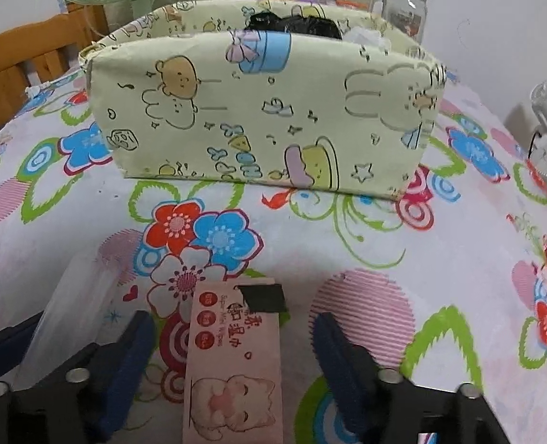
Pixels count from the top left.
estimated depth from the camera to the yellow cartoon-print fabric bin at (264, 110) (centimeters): 14.1
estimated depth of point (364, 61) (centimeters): 11.6
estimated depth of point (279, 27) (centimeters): 17.0
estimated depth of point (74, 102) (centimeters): 28.5
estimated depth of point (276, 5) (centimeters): 21.0
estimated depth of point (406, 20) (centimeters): 35.9
